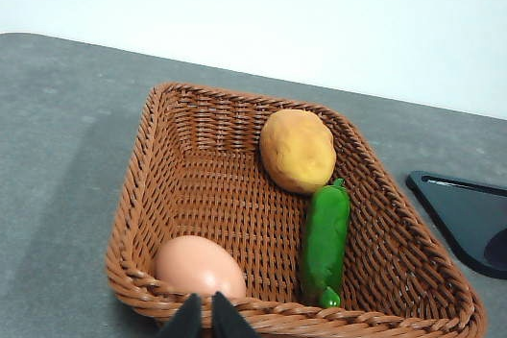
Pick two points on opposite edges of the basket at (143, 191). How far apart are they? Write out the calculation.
True size ≈ 19.9 cm
Edges: (123, 187), (459, 270)
Size in the image = √((459 - 123)² + (270 - 187)²) = 346 px
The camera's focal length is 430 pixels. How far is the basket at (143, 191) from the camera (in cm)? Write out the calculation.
Depth = focal length · true size / size in the image = 430 · 19.9 / 346 = 24.7 cm
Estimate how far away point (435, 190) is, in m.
0.47
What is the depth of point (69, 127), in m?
0.45
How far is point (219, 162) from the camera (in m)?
0.42
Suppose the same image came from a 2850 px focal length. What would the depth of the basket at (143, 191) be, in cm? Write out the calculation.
Depth = focal length · true size / size in the image = 2850 · 19.9 / 346 = 163.9 cm
